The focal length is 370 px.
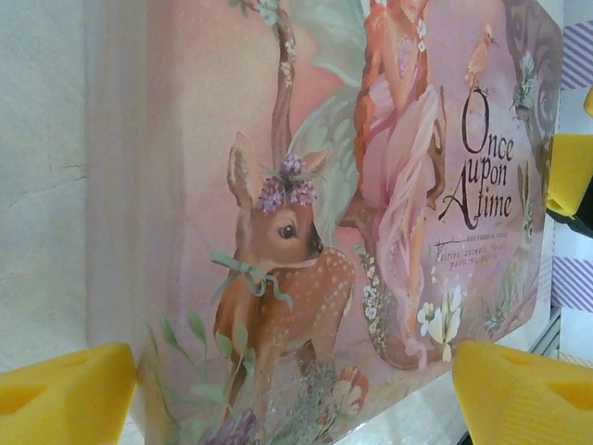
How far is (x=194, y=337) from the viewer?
0.248 feet

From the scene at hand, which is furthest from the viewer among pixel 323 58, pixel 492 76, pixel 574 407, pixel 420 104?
pixel 492 76

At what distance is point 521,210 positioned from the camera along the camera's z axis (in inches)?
7.53

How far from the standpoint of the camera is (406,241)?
122 mm

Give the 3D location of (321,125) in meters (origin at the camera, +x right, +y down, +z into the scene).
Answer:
(0.008, -0.025, 0.092)

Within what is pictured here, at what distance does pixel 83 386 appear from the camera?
7.1cm

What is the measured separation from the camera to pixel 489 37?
150 millimetres

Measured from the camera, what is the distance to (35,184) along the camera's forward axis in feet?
0.41

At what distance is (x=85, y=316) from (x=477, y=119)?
0.581ft

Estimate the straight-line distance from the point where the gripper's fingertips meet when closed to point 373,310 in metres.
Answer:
0.03

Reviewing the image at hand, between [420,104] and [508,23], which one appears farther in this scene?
[508,23]

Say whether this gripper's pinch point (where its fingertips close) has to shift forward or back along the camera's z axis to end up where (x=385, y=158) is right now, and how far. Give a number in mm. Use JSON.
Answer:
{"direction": "forward", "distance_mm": 18}

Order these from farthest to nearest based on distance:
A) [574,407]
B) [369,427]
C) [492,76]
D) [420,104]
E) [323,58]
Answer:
[369,427] → [492,76] → [420,104] → [323,58] → [574,407]

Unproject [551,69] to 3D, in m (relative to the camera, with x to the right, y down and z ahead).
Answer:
(0.144, -0.085, 0.199)

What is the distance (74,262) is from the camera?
0.14 m

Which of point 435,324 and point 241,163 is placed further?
point 435,324

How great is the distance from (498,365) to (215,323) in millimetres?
60

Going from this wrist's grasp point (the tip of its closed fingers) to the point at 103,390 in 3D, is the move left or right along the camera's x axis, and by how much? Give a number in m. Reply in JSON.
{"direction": "left", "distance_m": 0.041}

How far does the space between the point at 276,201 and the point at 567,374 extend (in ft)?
0.23

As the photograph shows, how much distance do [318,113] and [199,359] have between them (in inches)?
2.49

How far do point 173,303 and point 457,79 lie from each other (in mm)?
128

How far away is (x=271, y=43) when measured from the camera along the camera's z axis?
0.08m

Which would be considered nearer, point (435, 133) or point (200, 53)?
point (200, 53)

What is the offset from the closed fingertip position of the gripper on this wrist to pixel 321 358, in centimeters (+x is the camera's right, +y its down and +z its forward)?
(0.8, 0.2, 0.7)

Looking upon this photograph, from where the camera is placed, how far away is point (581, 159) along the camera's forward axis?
0.790 feet

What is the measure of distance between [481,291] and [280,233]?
12.5 cm

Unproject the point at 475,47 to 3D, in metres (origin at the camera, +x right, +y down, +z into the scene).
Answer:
(0.073, -0.070, 0.143)
